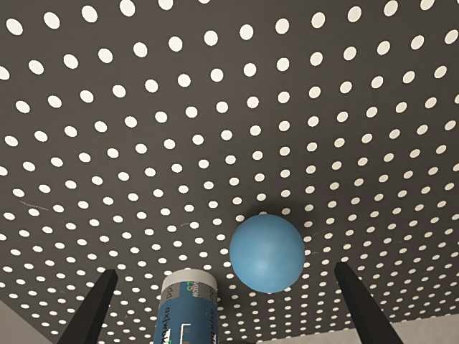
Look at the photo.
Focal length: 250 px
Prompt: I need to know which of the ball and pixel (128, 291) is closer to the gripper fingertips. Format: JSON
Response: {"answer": "ball"}

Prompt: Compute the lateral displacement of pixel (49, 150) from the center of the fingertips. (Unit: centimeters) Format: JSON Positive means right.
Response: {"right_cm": -13.4}

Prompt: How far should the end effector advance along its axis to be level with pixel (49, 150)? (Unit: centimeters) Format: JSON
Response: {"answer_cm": 9.7}

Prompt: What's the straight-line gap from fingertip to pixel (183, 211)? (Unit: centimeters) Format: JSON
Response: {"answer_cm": 12.0}

